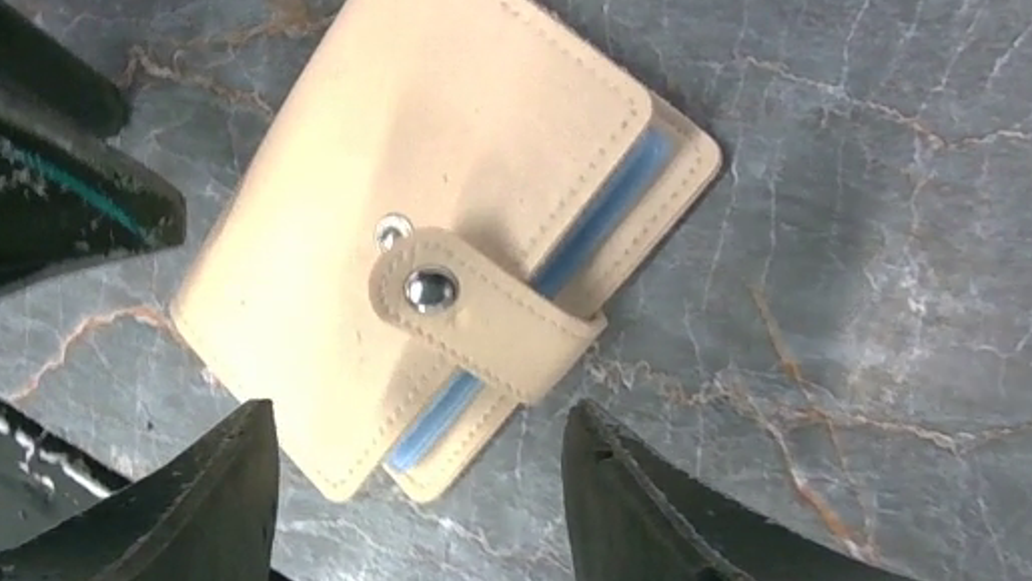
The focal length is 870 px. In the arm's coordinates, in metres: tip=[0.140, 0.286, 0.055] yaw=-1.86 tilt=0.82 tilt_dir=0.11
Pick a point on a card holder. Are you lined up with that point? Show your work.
Card holder: at (477, 175)
Where the gripper would land if lowered straight down: (468, 386)
Gap right in the picture: about 0.002 m
Gap up in the picture: about 0.041 m
Picture right, in the arm's axes = (cos(yaw), sin(yaw)) = (cos(-1.86), sin(-1.86)) = (-0.285, -0.958)
Picture up, in the arm's axes = (-sin(yaw), cos(yaw)) = (0.958, -0.285)
Move = gap right * picture right + gap up * picture up = 0.002 * (-0.285, -0.958) + 0.041 * (0.958, -0.285) = (0.039, -0.014) m
New position = tip + move = (0.140, 0.286) + (0.039, -0.014) = (0.179, 0.272) m
Length of the move = sqrt(0.039^2 + (-0.014)^2) = 0.041 m
Lined up (within 0.02 m)? 0.041 >= 0.02, so no
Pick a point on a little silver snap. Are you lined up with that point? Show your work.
Little silver snap: at (429, 287)
Where the gripper would land if lowered straight down: (468, 386)
Gap right in the picture: about 0.000 m
Gap up in the picture: about 0.022 m
Picture right, in the arm's axes = (cos(yaw), sin(yaw)) = (cos(-1.86), sin(-1.86)) = (-0.285, -0.958)
Picture up, in the arm's axes = (-sin(yaw), cos(yaw)) = (0.958, -0.285)
Move = gap right * picture right + gap up * picture up = 0.000 * (-0.285, -0.958) + 0.022 * (0.958, -0.285) = (0.021, -0.006) m
New position = tip + move = (0.140, 0.286) + (0.021, -0.006) = (0.161, 0.280) m
Length of the move = sqrt(0.021^2 + (-0.006)^2) = 0.022 m
Lined up (within 0.02 m)? 0.022 >= 0.02, so no
